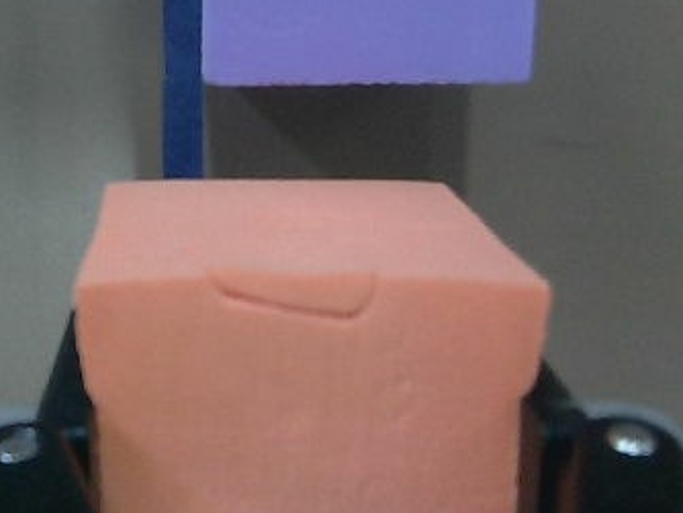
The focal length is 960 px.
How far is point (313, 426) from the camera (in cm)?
12.3
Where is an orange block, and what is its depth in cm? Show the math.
Pixel: (309, 352)
Edges: (93, 397), (520, 397)
Apparent span = 520 - 93 = 427 px
Actual span: about 5.6 cm
Depth = focal length * actual span / apparent span = 960 * 5.6 / 427 = 12.6 cm
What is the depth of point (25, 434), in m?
0.11
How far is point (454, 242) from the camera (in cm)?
13.6
